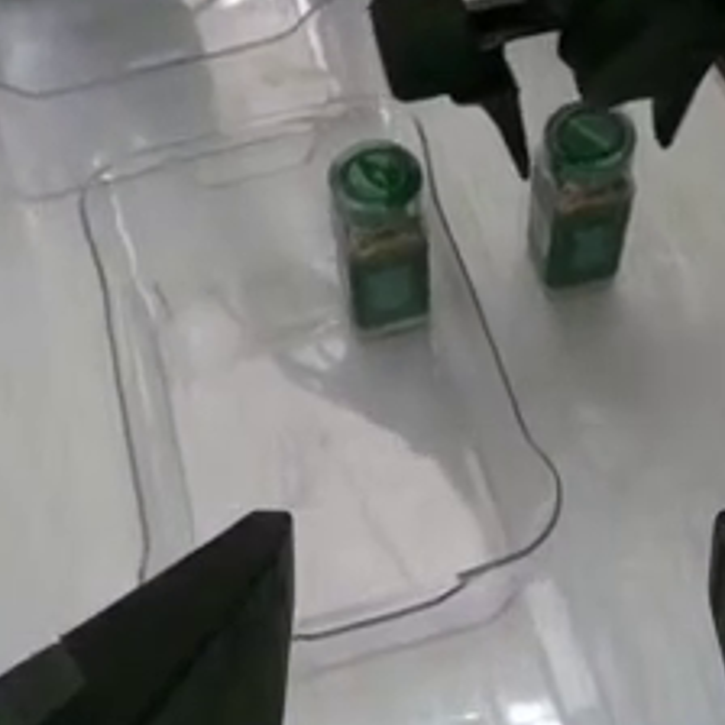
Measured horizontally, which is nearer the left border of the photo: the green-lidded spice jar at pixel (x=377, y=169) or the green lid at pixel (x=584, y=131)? the green-lidded spice jar
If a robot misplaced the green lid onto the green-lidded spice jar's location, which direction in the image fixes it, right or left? right
